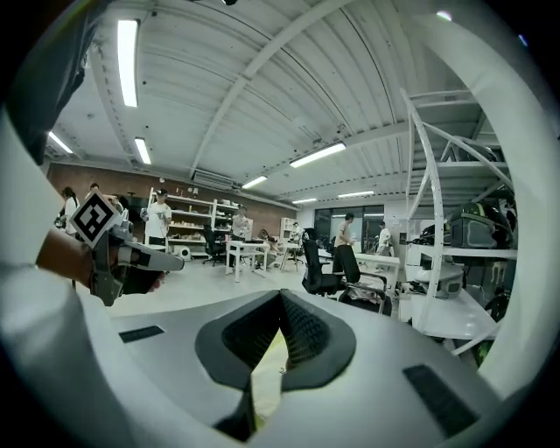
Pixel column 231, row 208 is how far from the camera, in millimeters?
4557

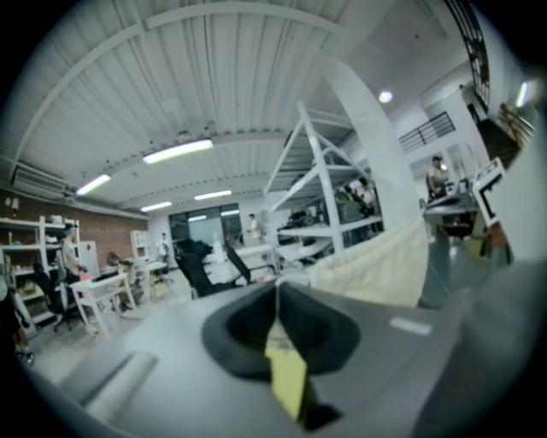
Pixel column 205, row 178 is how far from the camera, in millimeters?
3512

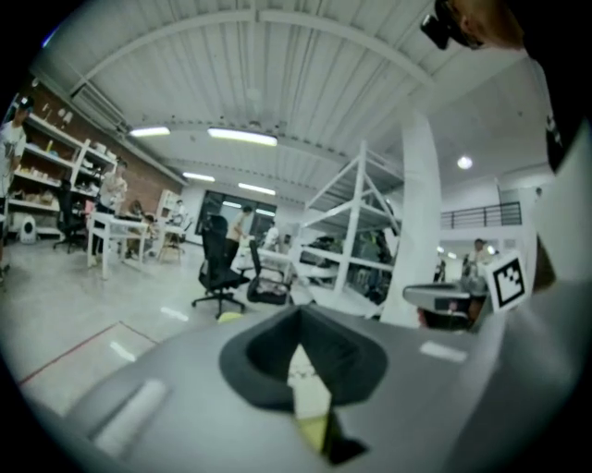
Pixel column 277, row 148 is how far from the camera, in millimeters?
2642

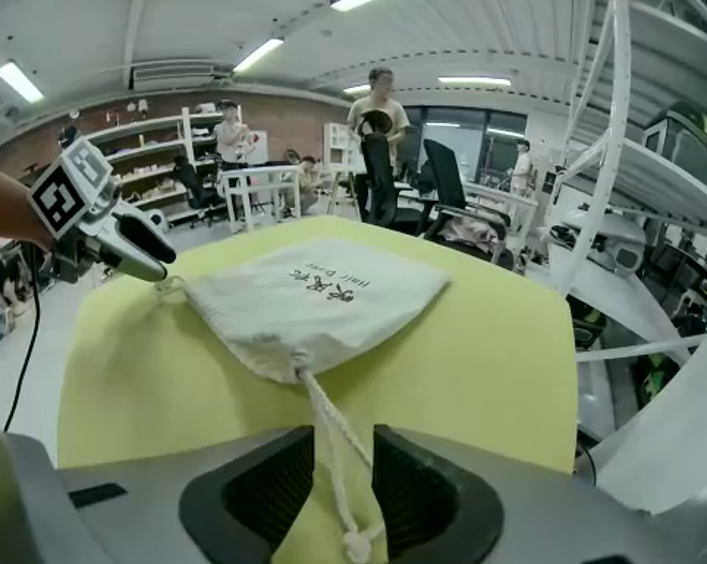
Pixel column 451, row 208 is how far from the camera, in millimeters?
1036

